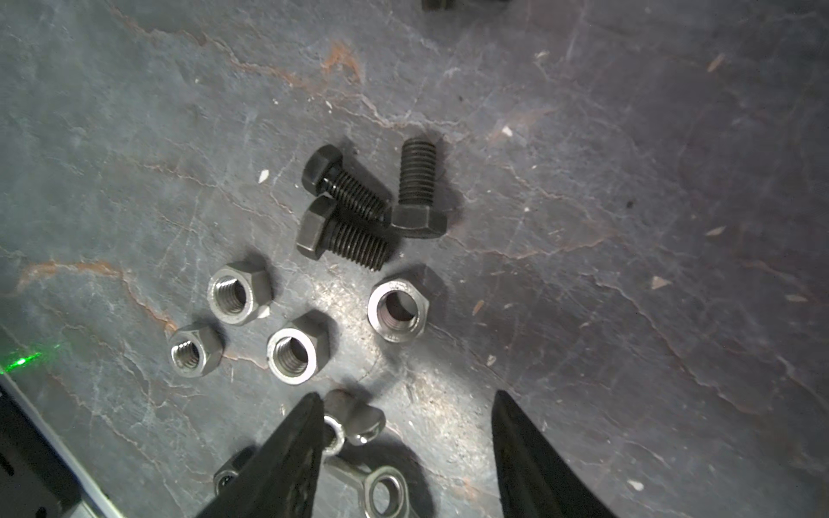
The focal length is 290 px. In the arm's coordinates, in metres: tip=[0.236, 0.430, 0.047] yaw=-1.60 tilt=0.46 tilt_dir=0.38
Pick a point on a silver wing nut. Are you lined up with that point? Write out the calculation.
Silver wing nut: pixel (354, 421)
Where the gripper would land: (418, 368)
Error right in the image ~ -0.024 m
Error up in the image ~ -0.018 m
Image right, in the arm's axes = (cos(yaw), sin(yaw)) = (cos(-1.60), sin(-1.60)) = (-0.029, -1.000)
Image up, in the arm's axes = (-sin(yaw), cos(yaw)) = (1.000, -0.029)
Move = error right * image right + error up * image up = -0.024 * (-0.029, -1.000) + (-0.018) * (1.000, -0.029) = (-0.017, 0.025) m
Target = tip + move = (0.236, 0.430) + (-0.017, 0.025) = (0.219, 0.455) m
Length of the move = sqrt((-0.017)**2 + 0.025**2) = 0.030 m
Lined up (within 0.02 m)? 0.030 >= 0.02, so no
